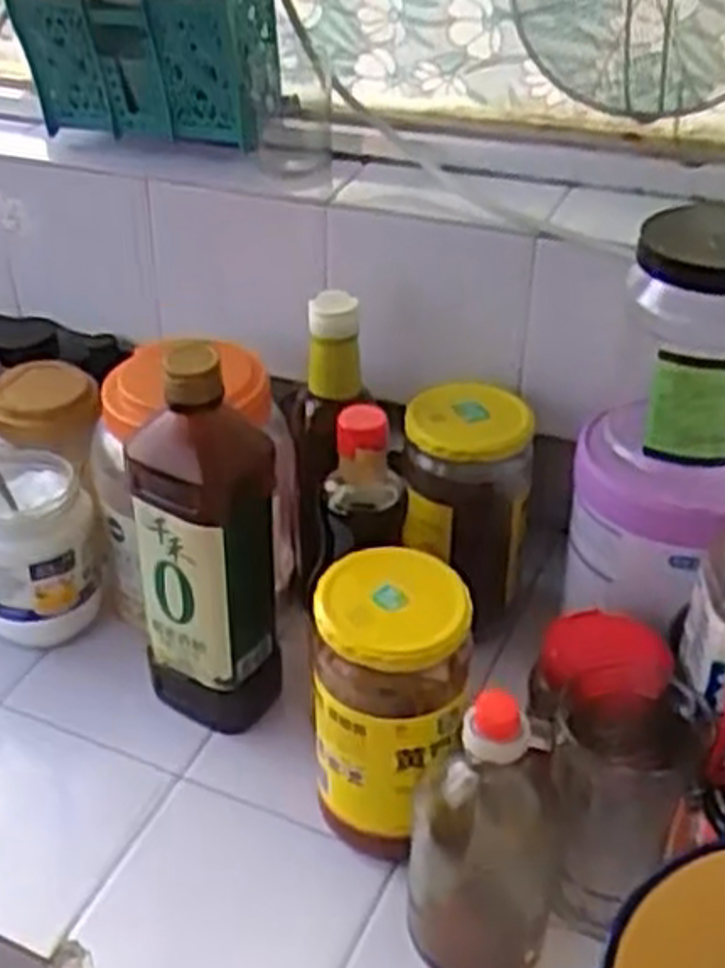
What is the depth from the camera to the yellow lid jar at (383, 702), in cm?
67.8
